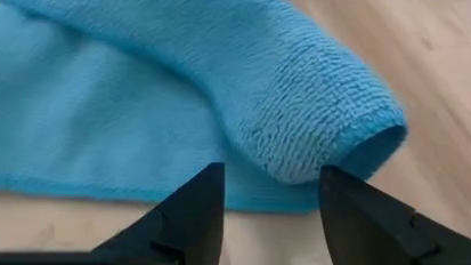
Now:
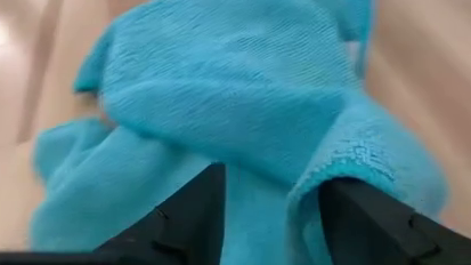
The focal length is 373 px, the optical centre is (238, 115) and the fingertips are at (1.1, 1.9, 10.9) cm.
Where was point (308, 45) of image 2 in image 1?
out of view
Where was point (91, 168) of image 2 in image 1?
out of view
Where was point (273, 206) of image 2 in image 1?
[176, 103]
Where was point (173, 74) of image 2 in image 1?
out of view
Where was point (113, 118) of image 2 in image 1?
out of view
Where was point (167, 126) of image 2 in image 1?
[59, 3]
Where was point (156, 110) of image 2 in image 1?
out of view
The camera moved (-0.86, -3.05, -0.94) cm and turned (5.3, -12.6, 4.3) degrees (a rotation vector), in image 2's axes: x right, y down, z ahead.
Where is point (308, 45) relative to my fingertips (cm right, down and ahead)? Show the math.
In image 1: out of view, so can't triangulate
Estimated depth ≈ 19.6 cm
Right of the camera = (x − centre x) × depth / focal length = (308 − 238) × 19.6 / 373 = 3.7 cm
Down from the camera = (y − centre y) × depth / focal length = (45 − 115) × 19.6 / 373 = -3.7 cm
From the fingertips = (right, down, depth) − fingertips = (3.7, -3.7, 19.6) − (1.1, 1.9, 10.9) = (2.6, -5.6, 8.7) cm
Between the fingers? no
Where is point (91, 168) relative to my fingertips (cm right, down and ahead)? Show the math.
In image 1: out of view, so can't triangulate
Estimated depth ≈ 15.5 cm
Right of the camera = (x − centre x) × depth / focal length = (91 − 238) × 15.5 / 373 = -6.1 cm
Down from the camera = (y − centre y) × depth / focal length = (168 − 115) × 15.5 / 373 = 2.2 cm
From the fingertips = (right, down, depth) − fingertips = (-6.1, 2.2, 15.5) − (1.1, 1.9, 10.9) = (-7.2, 0.3, 4.6) cm
Between the fingers? no
